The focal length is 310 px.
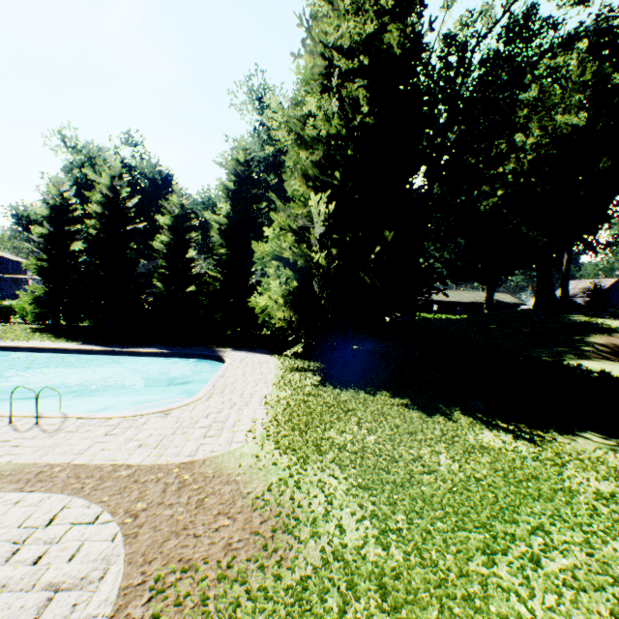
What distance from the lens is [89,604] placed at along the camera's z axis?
3.76 metres

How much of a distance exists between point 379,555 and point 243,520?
2.28m

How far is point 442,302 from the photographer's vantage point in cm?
6125

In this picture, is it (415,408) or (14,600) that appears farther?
(415,408)

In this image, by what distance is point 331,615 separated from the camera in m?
3.78

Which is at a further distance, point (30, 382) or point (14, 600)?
point (30, 382)

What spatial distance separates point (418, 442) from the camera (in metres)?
8.54

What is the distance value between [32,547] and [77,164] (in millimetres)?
45688

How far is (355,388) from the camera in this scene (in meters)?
13.3

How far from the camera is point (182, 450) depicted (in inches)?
295

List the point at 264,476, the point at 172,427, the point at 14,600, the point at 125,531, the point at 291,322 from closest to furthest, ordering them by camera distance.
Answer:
the point at 14,600
the point at 125,531
the point at 264,476
the point at 172,427
the point at 291,322

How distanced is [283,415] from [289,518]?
4524 millimetres

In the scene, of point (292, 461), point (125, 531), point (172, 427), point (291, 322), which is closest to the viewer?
point (125, 531)

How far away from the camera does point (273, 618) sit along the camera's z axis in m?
3.72

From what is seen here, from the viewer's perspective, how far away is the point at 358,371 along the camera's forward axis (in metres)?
16.3

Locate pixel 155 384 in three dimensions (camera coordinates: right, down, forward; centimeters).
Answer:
(-941, 457, 1888)

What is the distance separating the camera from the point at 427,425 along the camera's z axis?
9703mm

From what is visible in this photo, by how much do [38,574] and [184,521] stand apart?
1.85 metres

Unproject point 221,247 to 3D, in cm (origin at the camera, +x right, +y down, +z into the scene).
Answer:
(-764, -538, 2670)

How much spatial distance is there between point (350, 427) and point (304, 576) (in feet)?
17.1

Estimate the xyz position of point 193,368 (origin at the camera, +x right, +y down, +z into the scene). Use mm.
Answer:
(-7095, 3652, 19000)

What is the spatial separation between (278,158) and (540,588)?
3543 cm

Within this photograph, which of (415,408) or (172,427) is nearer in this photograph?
(172,427)
